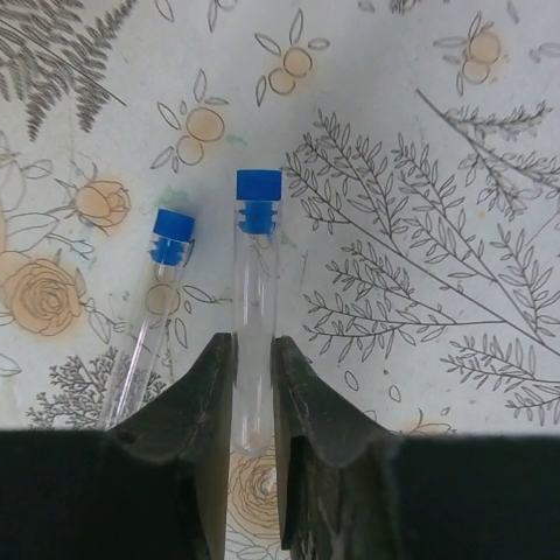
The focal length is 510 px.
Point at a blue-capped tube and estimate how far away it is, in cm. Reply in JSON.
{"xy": [260, 181], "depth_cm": 13.4}
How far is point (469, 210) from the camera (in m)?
0.17
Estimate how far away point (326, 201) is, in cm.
17.0
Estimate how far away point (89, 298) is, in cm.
17.7
